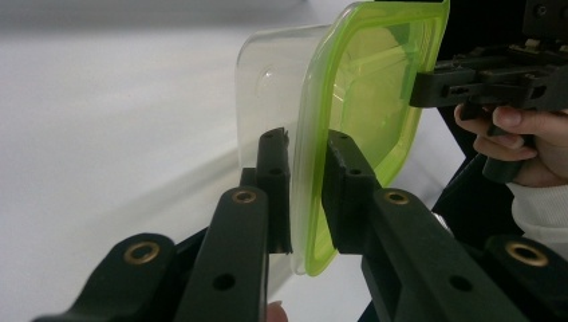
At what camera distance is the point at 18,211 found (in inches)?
5.22

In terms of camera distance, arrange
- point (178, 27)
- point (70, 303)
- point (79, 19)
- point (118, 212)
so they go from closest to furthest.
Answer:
point (70, 303) < point (118, 212) < point (79, 19) < point (178, 27)

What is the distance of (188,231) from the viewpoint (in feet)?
0.578

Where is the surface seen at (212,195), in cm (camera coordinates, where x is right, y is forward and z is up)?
(-4.8, 19.4, -2.3)

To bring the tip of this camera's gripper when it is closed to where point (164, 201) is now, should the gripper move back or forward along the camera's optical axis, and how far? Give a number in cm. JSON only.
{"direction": "forward", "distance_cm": 6.6}

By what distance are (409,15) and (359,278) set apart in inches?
8.00

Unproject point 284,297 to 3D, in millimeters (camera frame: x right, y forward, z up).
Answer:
(0, 200, -94)

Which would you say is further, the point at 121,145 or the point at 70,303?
the point at 121,145

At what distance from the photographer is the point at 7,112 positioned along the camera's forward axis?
143mm

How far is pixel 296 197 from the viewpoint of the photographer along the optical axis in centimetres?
10.8

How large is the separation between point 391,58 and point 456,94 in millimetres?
50

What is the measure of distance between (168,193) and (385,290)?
143 millimetres

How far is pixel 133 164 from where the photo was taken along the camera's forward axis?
0.171 m

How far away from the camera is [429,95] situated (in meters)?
0.189

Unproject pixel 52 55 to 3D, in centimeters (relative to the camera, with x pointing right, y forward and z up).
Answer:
(-13.2, 16.4, 6.0)

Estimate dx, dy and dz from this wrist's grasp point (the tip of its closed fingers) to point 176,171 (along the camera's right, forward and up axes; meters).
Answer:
(-0.073, 0.077, -0.011)

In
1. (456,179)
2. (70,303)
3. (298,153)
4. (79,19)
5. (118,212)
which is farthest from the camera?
(456,179)

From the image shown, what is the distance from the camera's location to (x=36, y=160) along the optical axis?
14.3cm

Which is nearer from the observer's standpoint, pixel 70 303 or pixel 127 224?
pixel 70 303

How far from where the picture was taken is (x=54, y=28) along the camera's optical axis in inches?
6.67

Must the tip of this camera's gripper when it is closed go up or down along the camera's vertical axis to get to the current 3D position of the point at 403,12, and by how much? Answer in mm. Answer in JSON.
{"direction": "up", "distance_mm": 69}

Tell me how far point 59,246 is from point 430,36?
23.6cm

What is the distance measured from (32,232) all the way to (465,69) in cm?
26.0

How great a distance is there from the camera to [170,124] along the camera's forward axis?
0.637 ft

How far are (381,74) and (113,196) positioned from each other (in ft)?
0.565

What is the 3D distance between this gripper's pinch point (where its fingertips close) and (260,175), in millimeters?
28
